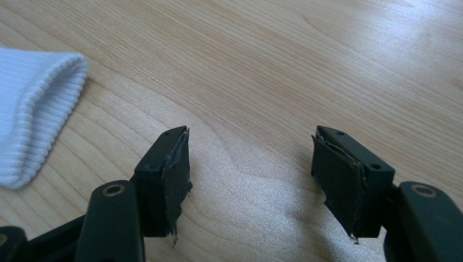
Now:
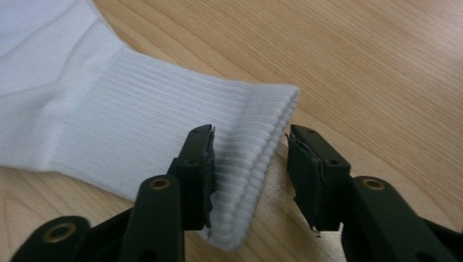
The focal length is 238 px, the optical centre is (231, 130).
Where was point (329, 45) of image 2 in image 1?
[148, 18]
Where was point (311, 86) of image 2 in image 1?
[126, 51]
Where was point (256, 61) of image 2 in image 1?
[80, 36]
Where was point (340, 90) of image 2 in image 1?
[150, 52]
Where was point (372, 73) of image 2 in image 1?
[181, 37]
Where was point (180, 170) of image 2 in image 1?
on the gripper
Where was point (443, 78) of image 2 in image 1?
[239, 35]
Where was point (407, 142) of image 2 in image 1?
[200, 86]
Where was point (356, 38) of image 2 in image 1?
[173, 11]
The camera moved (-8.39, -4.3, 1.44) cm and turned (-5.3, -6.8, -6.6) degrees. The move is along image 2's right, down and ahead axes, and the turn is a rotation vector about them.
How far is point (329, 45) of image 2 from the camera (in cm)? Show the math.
Match in image 1: (148, 18)
Lens distortion: small
Corrected for the turn = (148, 18) rotated by (5.3, 6.8, 6.6) degrees = (190, -14)
Shift in x = 190 - 329 = -139 px
Pixels from centre = 190 - 231 = -41 px
Depth = (focal length × move right - pixels from centre × move ahead) / shift = (238 × (-8.39) - (-41) × 1.44) / (-139) = (-1996.82 - (-59.04)) / (-139) = -1937.78 / (-139) = 13.9 cm
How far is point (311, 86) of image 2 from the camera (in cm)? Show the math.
Match in image 1: (126, 51)
Lens distortion: small
Corrected for the turn = (126, 51) rotated by (5.3, 6.8, 6.6) degrees = (166, 20)
Shift in x = 166 - 311 = -145 px
Pixels from centre = 166 - 231 = -65 px
Depth = (focal length × move right - pixels from centre × move ahead) / shift = (238 × (-8.39) - (-65) × 1.44) / (-145) = (-1996.82 - (-93.6)) / (-145) = -1903.22 / (-145) = 13.1 cm
